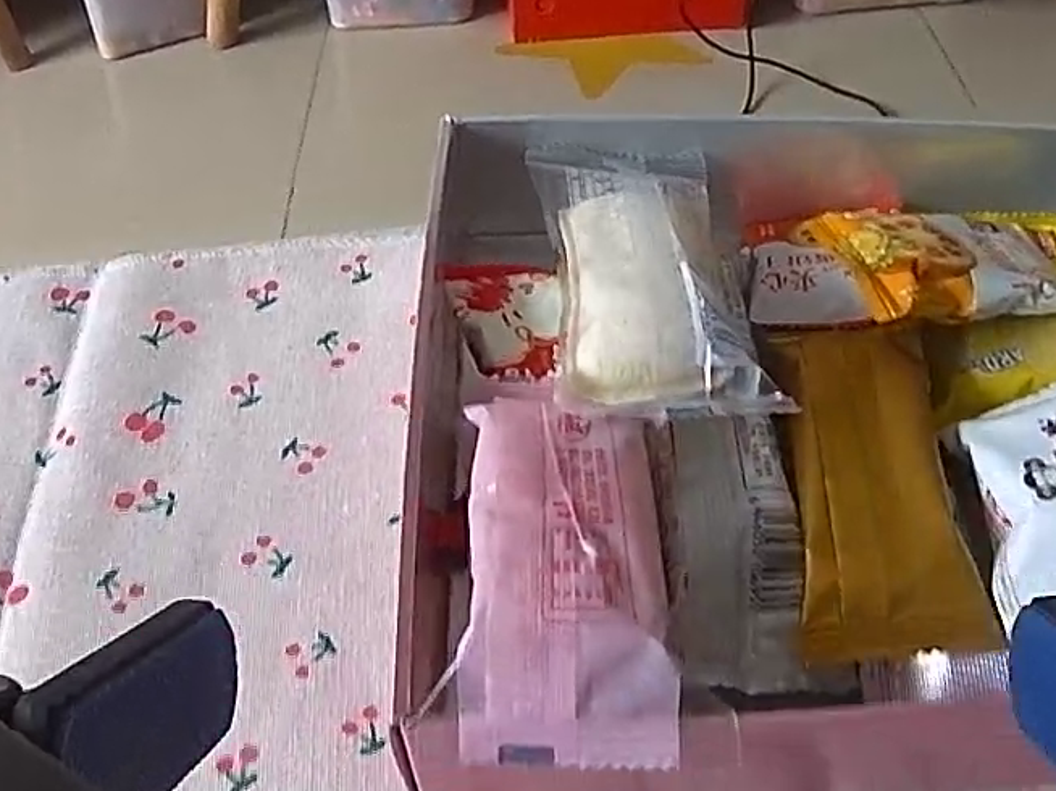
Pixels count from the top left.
Operator: Suppose the gold packet located at (875, 506) is to be moved into the pink packet located at (561, 572)'s column of the photo. Is the needed shift toward the right?
Robot: no
Operator: Is it wrong to say that the pink packet located at (561, 572) sits right of the gold packet located at (875, 506) from the camera's point of view?
Robot: yes
Operator: If you swept your gaze across the photo from one side edge to the other, which edge, left or right, should you start from to reach the pink box located at (762, 759) as late as possible?
Robot: left
